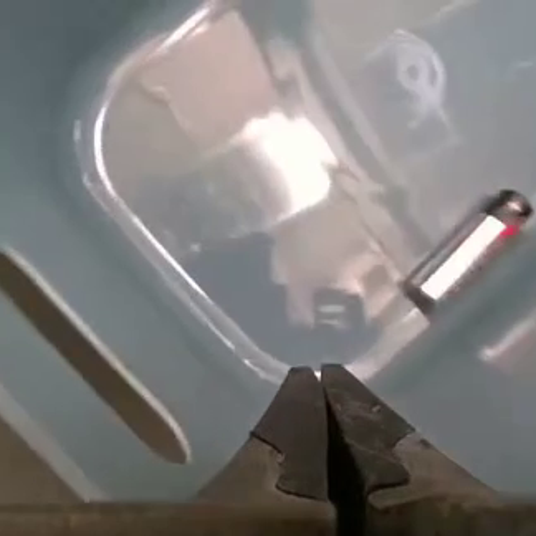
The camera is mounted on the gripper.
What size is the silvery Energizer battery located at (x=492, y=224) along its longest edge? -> 6.0 cm
